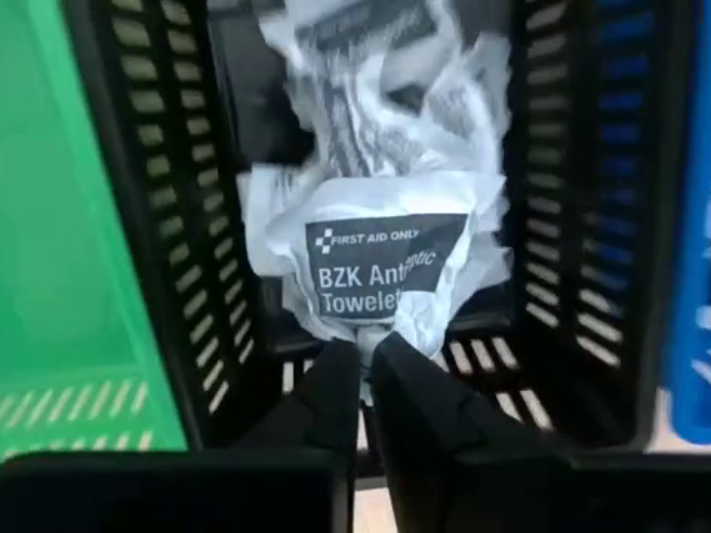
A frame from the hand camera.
(1) Not the pixel distance, the real one: how far is the white packet at (385, 267) from the surface at (705, 215)? Reply in plain English.
Solution: 2.5 inches
(2) Which is the more distant of the surface at (705, 215) and the surface at (104, 310)? Reply in plain English.
Solution: The surface at (104, 310) is the farther one.
(3) Find the real distance, not the image one, between the surface at (224, 351) and the surface at (710, 136). Reply in plain English.
Solution: About 4.7 inches apart.
(4) Is it the surface at (682, 202) or the surface at (565, 219) that's farther from the camera? Reply in plain English.
Solution: The farther one is the surface at (565, 219).
(5) What's the range from the camera to the white packet at (385, 267)? Reply in plain English.
Solution: Depth: 4.4 inches.
(6) Which one is more distant from the lens: the surface at (142, 279) or the surface at (224, 351)? Reply in plain English.
Solution: That would be the surface at (224, 351).
(7) Taking 2 inches as the threshold, is the surface at (710, 136) beyond it from the camera?
Solution: Yes
(8) Based on this photo, what's the distance between the surface at (682, 202) and the surface at (565, 219)? Reply in plain English.
Solution: I get 1.3 inches.
